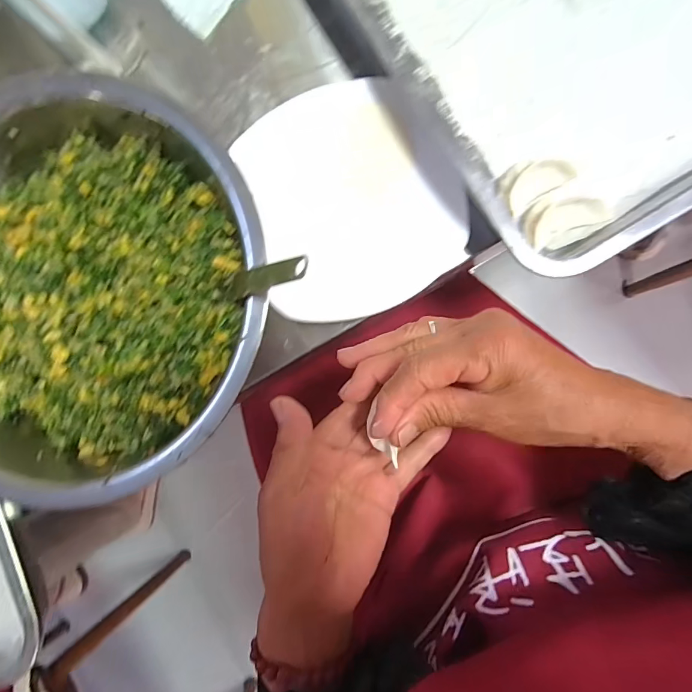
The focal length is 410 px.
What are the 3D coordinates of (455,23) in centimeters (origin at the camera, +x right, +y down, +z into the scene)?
(8.9, -26.1, 33.1)

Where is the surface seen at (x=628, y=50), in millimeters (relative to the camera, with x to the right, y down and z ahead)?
(222, -232, 320)

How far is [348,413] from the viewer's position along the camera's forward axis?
0.268 m

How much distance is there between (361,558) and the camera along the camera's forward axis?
24.7 cm

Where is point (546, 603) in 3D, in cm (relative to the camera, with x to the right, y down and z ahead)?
(12.3, 15.7, 24.9)

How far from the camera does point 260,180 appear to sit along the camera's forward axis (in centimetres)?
30.8

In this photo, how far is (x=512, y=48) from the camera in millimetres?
327

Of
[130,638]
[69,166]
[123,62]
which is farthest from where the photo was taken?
[130,638]

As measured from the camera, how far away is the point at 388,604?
302 mm

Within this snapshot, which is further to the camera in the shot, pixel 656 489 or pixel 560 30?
pixel 560 30

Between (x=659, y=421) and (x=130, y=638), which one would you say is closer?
(x=659, y=421)

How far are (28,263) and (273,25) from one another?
0.920ft

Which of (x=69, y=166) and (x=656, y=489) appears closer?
(x=656, y=489)

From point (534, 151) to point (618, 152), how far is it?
6.4 cm

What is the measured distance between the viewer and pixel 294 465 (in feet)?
0.773

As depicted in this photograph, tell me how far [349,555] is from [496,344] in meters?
0.152

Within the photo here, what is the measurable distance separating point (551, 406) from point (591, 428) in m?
0.025

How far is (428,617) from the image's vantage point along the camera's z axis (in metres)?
0.291

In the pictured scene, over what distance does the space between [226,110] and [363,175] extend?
13.8cm

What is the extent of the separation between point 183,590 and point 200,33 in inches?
45.55

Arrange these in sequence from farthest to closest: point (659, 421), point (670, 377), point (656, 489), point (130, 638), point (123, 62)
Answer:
1. point (130, 638)
2. point (670, 377)
3. point (123, 62)
4. point (656, 489)
5. point (659, 421)

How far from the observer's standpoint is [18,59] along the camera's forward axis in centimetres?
43.5

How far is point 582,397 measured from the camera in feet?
0.678
